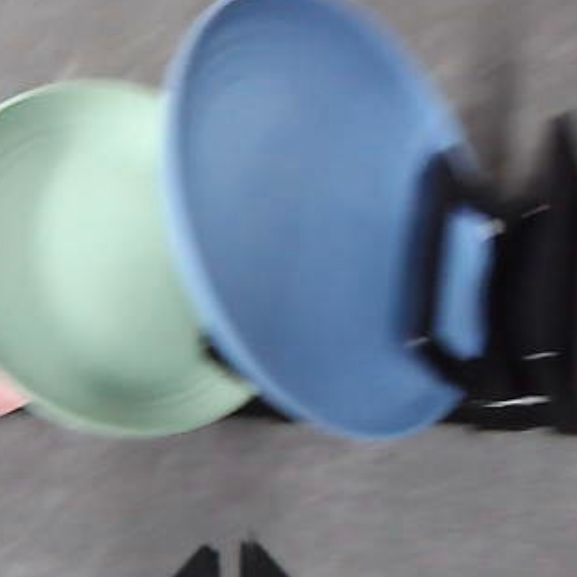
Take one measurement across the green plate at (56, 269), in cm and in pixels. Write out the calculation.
Actual size ≈ 18.7 cm
Edge pixels: (21, 96), (127, 435)
Apparent size = √((127 − 21)² + (435 − 96)²) = 355 px
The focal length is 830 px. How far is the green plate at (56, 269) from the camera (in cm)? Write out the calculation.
Distance = focal length × actual size ÷ apparent size = 830 × 18.7 ÷ 355 = 43.7 cm
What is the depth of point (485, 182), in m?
0.456
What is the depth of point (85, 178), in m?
0.468
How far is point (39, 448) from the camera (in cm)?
53.6
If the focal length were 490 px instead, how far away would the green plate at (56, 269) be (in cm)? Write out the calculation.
Distance = focal length × actual size ÷ apparent size = 490 × 18.7 ÷ 355 = 25.8 cm
